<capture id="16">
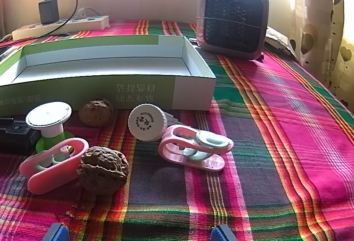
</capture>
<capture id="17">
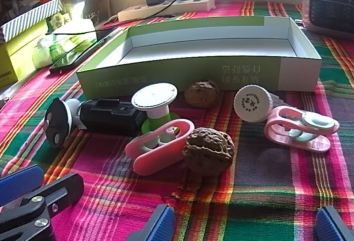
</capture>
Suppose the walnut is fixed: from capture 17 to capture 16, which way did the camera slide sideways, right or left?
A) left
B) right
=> B)
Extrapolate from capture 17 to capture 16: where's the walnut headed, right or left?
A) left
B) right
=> A)
